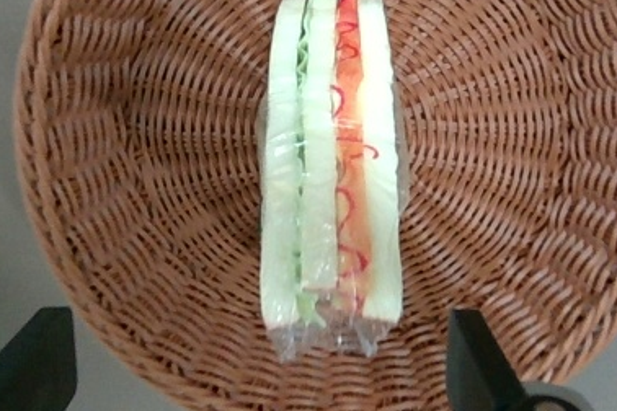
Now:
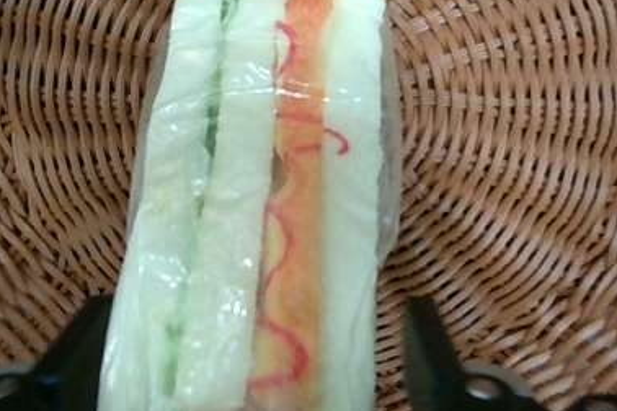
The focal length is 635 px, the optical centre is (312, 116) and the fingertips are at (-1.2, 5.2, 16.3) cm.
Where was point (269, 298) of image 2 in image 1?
[343, 233]
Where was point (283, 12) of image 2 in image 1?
[334, 79]
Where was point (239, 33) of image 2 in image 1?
[309, 93]
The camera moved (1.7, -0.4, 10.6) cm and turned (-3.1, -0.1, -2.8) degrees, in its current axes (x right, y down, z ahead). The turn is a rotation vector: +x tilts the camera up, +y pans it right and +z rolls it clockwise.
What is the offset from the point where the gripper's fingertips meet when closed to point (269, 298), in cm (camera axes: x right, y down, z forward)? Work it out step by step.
In image 1: (343, 233)
Lens distortion: small
Corrected for the turn = (343, 233) rotated by (3.1, 0.1, 2.8) degrees = (339, 199)
Parallax in y = 199 - 298 = -99 px
Pixels from centre = 199 - 116 = 83 px
Depth = (focal length * move down - pixels from centre * move ahead) / parallax = (635 * (-0.4) - 83 * 10.6) / (-99) = (-254 - 879.8) / (-99) = -1133.8 / (-99) = 11.5 cm
Right of the camera = (x - centre x) * depth / focal length = (269 - 312) * 11.5 / 635 = -0.8 cm
Down from the camera = (y - centre y) * depth / focal length = (298 - 116) * 11.5 / 635 = 3.3 cm
From the fingertips = (right, down, depth) - fingertips = (-0.8, 3.3, 11.5) - (-1.2, 5.2, 16.3) = (0.4, -1.9, -4.8) cm
Would closing now pinch that exact spot? no
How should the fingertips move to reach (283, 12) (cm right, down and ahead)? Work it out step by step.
In image 1: (334, 79)
Lens distortion: small
Corrected for the turn = (334, 79) rotated by (3.1, 0.1, 2.8) degrees = (338, 46)
Parallax in x = 338 - 283 = 55 px
Pixels from centre = 338 - 312 = 26 px
Depth = (focal length * move right - pixels from centre * move ahead) / parallax = (635 * 1.7 - 26 * 10.6) / 55 = (1079.5 - 275.6) / 55 = 803.9 / 55 = 14.6 cm
Right of the camera = (x - centre x) * depth / focal length = (283 - 312) * 14.6 / 635 = -0.7 cm
Down from the camera = (y - centre y) * depth / focal length = (12 - 116) * 14.6 / 635 = -2.4 cm
From the fingertips = (right, down, depth) - fingertips = (-0.7, -2.4, 14.6) - (-1.2, 5.2, 16.3) = (0.5, -7.6, -1.7) cm
Would closing now pinch that exact spot? no
